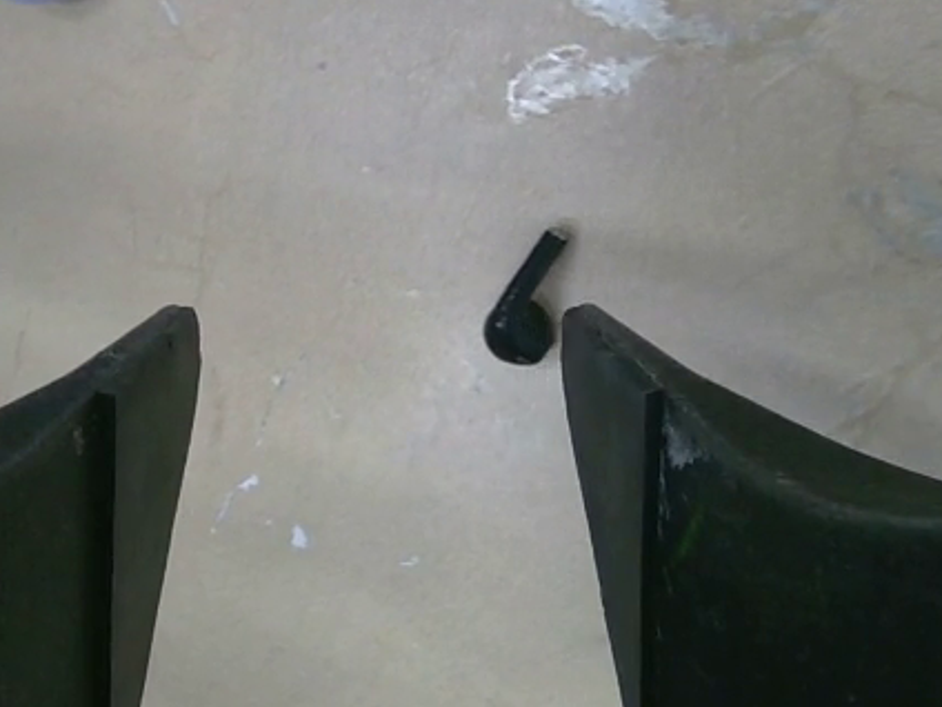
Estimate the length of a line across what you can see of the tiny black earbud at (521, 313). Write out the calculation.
Real size: about 2.6 cm
Edge pixels: (515, 363), (530, 253)
Apparent size = sqrt((530 - 515)^2 + (363 - 253)^2) = 111 px
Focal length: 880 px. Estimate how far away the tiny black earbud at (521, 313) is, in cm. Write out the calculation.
Depth = focal length * real size / apparent size = 880 * 2.6 / 111 = 20.6 cm
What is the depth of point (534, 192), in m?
0.204
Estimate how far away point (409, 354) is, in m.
0.228
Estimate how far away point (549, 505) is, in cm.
21.6
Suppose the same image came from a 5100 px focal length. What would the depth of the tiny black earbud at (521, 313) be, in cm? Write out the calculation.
Depth = focal length * real size / apparent size = 5100 * 2.6 / 111 = 119.5 cm
